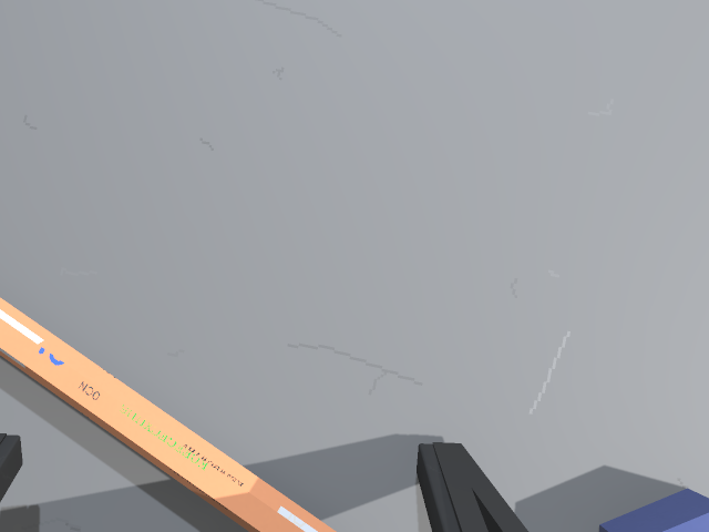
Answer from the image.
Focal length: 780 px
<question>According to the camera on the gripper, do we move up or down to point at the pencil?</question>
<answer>The answer is up.</answer>
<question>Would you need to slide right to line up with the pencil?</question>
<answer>no</answer>
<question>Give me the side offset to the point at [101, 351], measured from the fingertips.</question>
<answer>Roughly 0.021 m to the left.</answer>
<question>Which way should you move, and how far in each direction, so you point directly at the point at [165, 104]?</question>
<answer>I'd say 0.011 m to the left and 0.051 m up.</answer>
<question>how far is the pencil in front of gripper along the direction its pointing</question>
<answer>Around 0.006 m to go.</answer>
